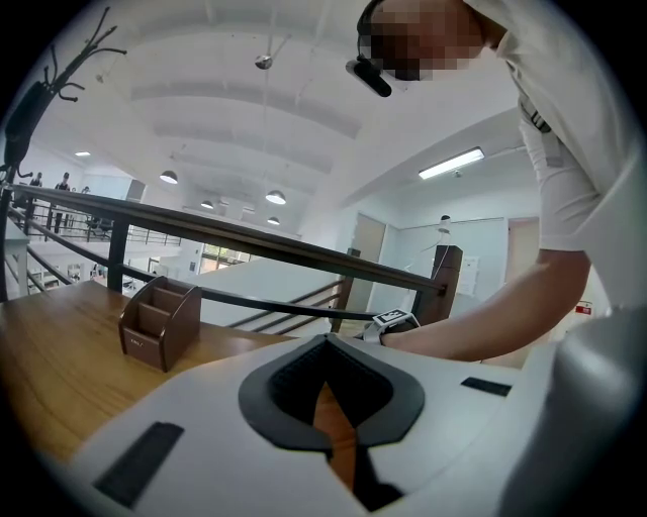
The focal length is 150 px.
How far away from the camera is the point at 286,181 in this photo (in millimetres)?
5013

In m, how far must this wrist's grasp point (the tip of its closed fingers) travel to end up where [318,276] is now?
1.980

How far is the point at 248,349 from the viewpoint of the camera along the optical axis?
1.028 feet

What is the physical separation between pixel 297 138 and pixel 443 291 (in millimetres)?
4120

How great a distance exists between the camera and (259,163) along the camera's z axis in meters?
4.122

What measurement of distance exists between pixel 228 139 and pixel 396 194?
4819mm

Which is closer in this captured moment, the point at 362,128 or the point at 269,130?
the point at 362,128

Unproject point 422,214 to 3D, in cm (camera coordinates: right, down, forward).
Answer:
(228.7, -107.2, 311.5)

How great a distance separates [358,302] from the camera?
3.734 meters

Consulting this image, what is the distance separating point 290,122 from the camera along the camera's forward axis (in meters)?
2.619

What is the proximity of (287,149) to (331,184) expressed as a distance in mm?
1643

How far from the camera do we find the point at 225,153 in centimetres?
365.8

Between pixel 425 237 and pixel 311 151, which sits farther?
pixel 311 151

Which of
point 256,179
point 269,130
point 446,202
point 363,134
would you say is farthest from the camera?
point 256,179

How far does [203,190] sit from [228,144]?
2871 millimetres

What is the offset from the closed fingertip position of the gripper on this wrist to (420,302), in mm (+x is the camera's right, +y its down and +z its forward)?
(551, 192, 675)

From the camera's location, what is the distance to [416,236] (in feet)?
10.680

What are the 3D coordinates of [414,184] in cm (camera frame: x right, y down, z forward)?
(233.5, -196.0, 332.9)

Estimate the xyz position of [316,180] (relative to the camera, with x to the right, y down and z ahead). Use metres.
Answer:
(-0.232, -2.675, 4.712)

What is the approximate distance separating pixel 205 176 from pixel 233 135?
9.306 feet

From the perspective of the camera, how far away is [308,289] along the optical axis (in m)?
2.054

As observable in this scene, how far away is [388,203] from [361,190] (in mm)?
1733

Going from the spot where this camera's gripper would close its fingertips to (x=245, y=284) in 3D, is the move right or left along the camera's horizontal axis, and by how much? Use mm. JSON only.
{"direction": "left", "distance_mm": 1005}

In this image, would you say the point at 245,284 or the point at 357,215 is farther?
the point at 357,215

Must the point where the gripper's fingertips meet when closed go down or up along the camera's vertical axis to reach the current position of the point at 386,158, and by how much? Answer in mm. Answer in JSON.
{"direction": "up", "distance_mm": 1234}

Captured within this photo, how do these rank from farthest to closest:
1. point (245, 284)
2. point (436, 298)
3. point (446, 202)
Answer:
point (446, 202) > point (245, 284) > point (436, 298)

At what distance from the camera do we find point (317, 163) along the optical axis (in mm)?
3895
